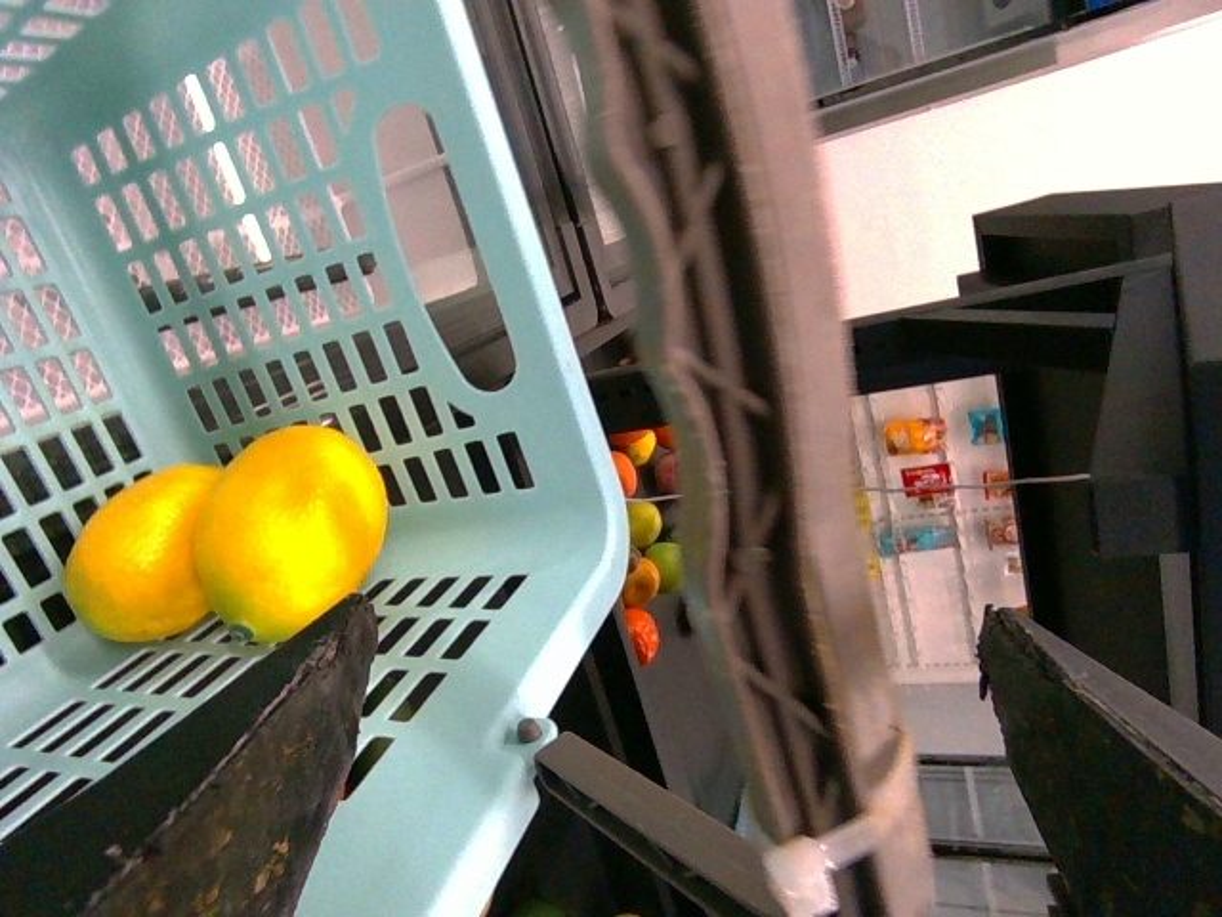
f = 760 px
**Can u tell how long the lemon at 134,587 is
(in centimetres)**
Around 6.2 centimetres long.

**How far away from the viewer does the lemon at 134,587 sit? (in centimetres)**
It's 27.7 centimetres away.

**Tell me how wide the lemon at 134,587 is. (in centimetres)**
Probably around 4.2 centimetres.

